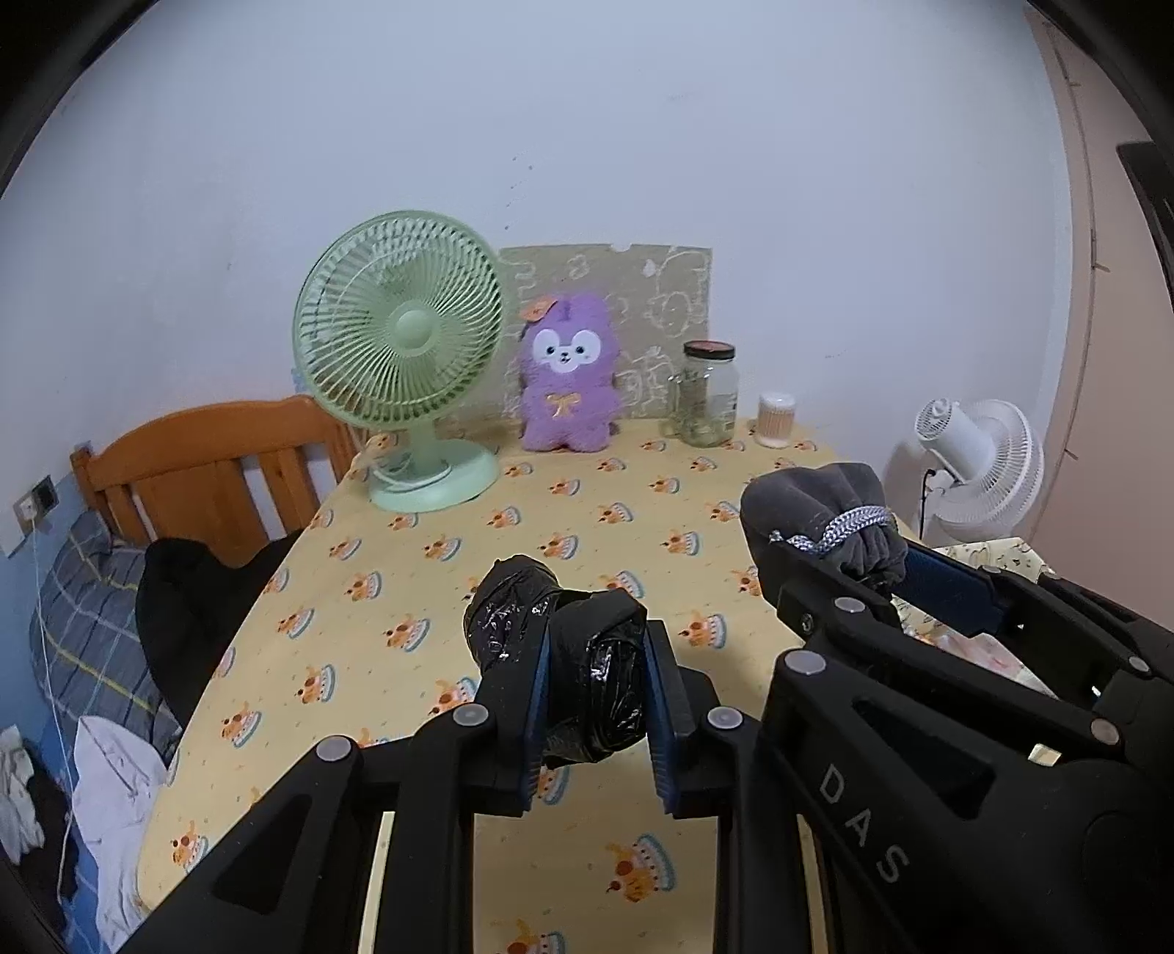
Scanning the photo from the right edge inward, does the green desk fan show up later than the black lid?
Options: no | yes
yes
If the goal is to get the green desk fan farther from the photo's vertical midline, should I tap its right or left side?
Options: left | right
right
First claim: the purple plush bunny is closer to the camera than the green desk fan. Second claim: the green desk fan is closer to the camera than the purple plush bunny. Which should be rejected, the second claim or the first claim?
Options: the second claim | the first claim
the first claim
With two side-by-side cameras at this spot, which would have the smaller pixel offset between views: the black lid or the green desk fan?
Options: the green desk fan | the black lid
the black lid
